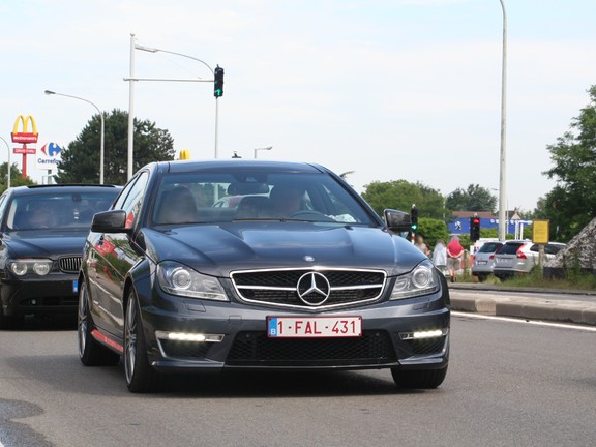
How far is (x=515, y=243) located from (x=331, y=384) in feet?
129

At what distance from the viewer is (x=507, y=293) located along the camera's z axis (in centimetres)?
3354

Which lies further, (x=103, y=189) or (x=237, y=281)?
(x=103, y=189)

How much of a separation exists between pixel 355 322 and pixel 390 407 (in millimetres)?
540

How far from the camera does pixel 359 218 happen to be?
9676 mm

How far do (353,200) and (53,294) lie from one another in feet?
19.6

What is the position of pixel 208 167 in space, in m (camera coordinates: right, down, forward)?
(-0.65, -0.41, 10.10)

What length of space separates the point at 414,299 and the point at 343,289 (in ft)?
1.61

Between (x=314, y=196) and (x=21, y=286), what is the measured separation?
607 cm

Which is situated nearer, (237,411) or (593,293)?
(237,411)

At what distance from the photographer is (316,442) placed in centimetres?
670

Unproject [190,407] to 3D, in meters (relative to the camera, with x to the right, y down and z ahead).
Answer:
(-0.63, 1.08, 8.16)

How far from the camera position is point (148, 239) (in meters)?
8.99

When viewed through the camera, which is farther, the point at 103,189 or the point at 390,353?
the point at 103,189

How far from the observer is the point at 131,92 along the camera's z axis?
5158 centimetres

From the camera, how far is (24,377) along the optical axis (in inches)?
399

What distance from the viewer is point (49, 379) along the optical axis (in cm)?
998

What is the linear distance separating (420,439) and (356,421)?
0.72 m

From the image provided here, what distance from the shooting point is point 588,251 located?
3788cm

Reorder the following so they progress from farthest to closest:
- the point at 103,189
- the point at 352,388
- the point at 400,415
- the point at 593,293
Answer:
the point at 593,293 → the point at 103,189 → the point at 352,388 → the point at 400,415

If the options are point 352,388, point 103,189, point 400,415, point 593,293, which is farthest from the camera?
point 593,293

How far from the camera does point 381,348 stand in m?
8.39

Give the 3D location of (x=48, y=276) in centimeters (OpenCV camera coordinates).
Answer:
(-271, 58, 1499)
